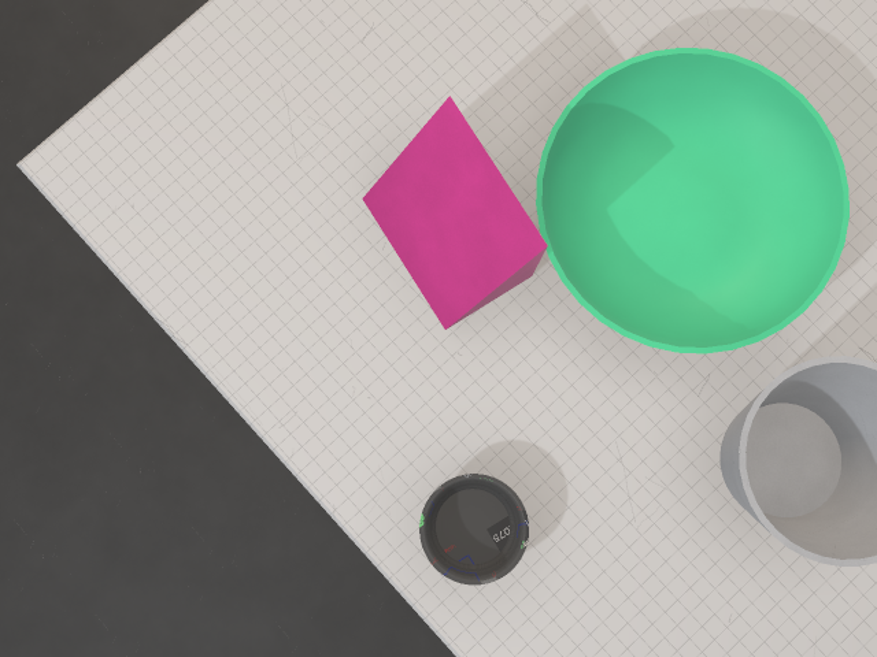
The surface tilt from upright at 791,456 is 90°.
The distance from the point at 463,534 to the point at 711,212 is 21.2 cm.
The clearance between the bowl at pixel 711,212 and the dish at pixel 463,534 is 9.2 cm.
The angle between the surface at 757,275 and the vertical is 58°.
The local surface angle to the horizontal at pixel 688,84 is 47°.
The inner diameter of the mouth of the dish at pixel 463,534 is 5.0 cm.
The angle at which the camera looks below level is 83°.
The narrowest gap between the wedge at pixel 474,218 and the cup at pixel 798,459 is 11.4 cm.
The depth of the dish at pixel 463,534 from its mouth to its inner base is 2.0 cm.
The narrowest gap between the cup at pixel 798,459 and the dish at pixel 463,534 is 9.9 cm.
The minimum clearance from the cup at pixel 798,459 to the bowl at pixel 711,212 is 2.2 cm.
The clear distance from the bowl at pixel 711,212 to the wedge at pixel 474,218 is 0.6 cm.
